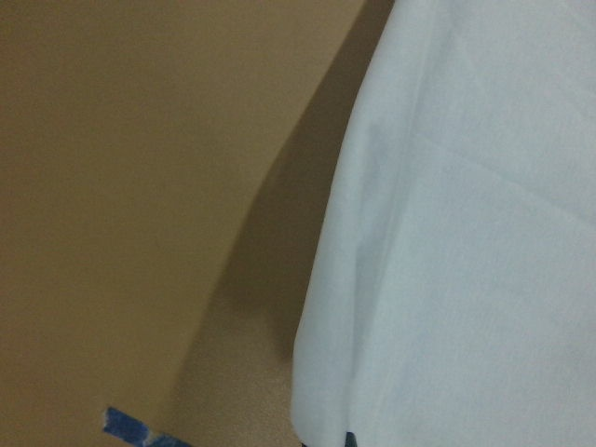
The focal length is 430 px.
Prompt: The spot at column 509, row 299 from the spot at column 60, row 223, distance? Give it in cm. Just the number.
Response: 19.5

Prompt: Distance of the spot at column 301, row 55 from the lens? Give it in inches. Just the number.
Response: 7.0

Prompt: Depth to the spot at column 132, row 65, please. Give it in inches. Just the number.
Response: 6.6

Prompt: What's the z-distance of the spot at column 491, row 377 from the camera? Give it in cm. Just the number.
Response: 19.9

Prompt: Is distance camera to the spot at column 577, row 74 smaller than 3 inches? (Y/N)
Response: N

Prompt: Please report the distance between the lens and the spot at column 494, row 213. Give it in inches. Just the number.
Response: 7.7

